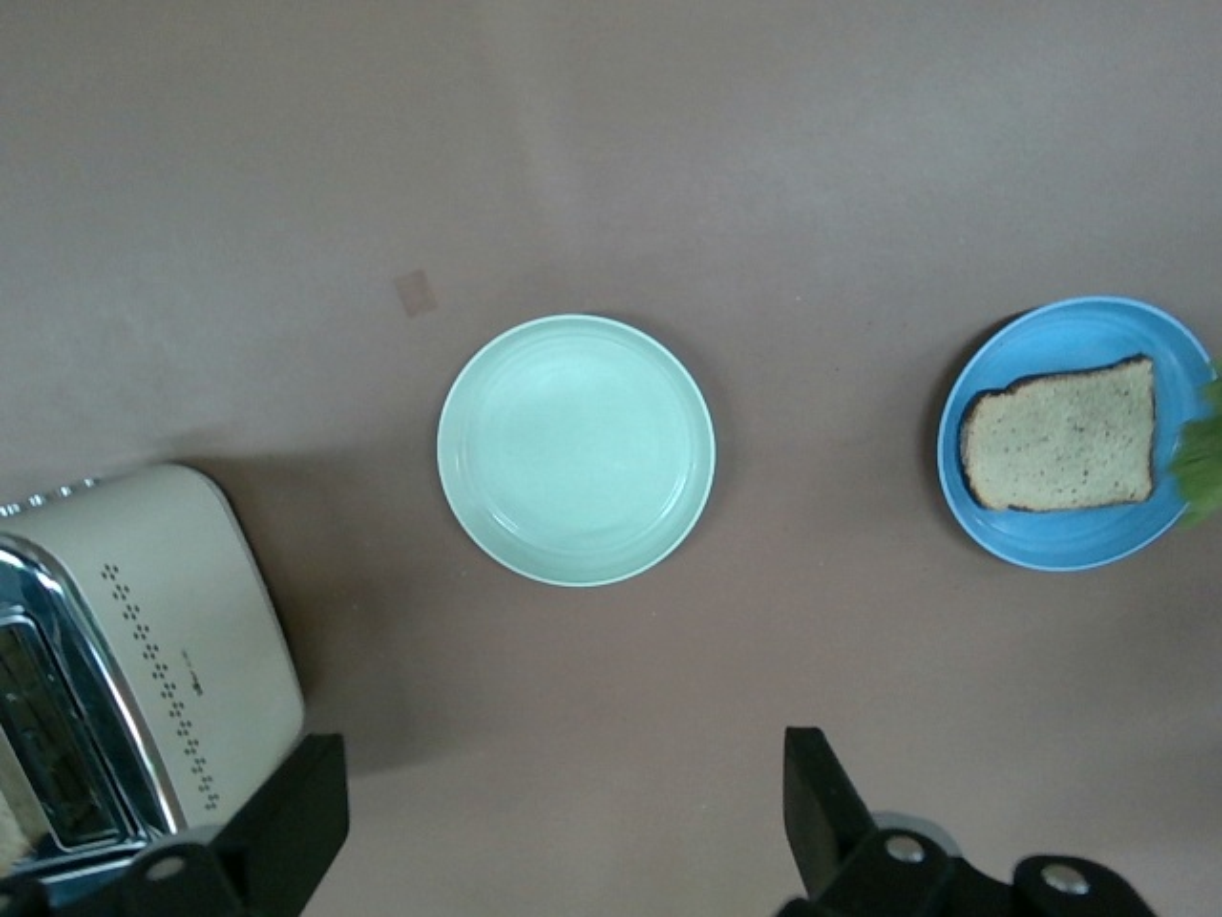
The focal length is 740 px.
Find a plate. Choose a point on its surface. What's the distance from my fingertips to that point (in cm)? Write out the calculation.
Where the fingertips would meet: at (570, 746), depth ≈ 16.4 cm
Plate: at (575, 434), depth ≈ 54.4 cm
Forward = object depth - fingertip depth = 54.4 - 16.4 = 38.0 cm
Right of the fingertips ≈ -2.0 cm
Down from the fingertips ≈ -8.5 cm
Total distance = sqrt(forward^2 + right^2 + down^2) = sqrt(38.0^2 + (-2.0)^2 + (-8.5)^2) = 39.0 cm
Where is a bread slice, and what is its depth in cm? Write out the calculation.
Pixel: (1062, 440)
Opposite edges: (962, 450), (1153, 427)
Size in the image = sqrt((1153 - 962)^2 + (450 - 427)^2) = 192 px
Real size ≈ 13.3 cm
Distance = focal length * real size / size in the image = 740 * 13.3 / 192 = 51.3 cm
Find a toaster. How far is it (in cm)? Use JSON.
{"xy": [149, 696], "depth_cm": 42.7}
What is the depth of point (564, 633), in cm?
59.0
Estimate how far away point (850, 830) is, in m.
0.113
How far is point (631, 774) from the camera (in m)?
0.619
